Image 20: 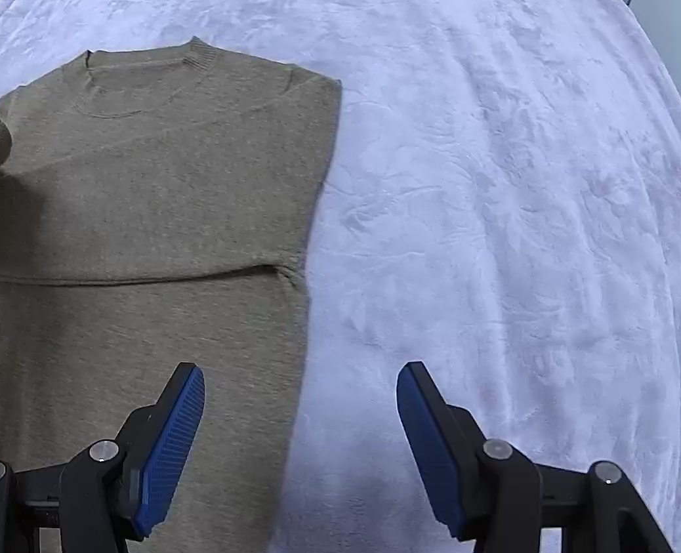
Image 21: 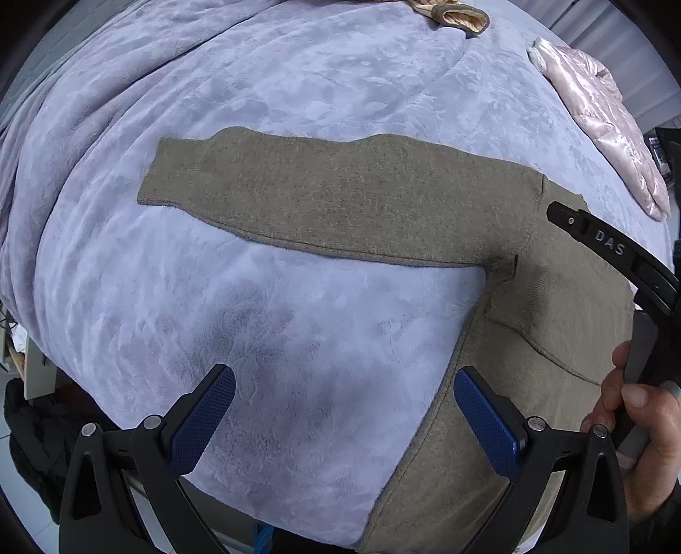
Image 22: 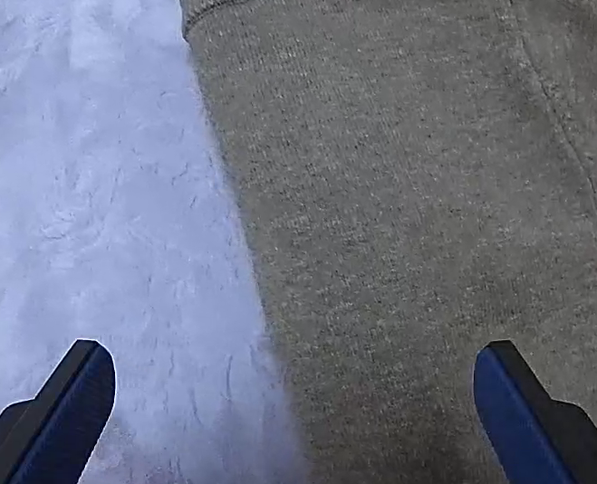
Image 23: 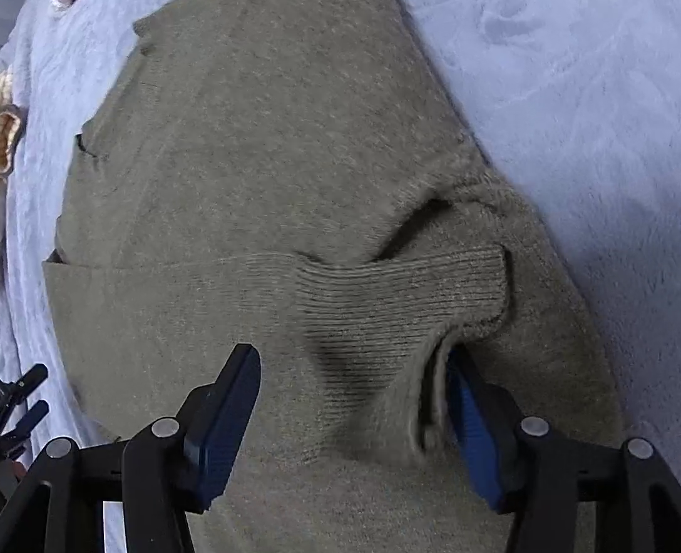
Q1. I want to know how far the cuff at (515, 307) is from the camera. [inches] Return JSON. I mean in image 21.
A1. {"value_in": 9.6}

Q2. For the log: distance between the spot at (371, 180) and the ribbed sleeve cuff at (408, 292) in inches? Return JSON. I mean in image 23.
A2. {"value_in": 1.5}

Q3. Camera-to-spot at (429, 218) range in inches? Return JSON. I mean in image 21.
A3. {"value_in": 9.3}

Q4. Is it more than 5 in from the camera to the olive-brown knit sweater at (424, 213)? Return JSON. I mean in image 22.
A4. {"value": true}

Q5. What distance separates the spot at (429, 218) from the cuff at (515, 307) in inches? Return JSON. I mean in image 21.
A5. {"value_in": 5.5}

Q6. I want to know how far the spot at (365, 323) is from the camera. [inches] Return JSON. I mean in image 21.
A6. {"value_in": 9.0}

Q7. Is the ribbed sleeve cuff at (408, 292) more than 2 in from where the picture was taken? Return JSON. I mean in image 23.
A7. {"value": true}

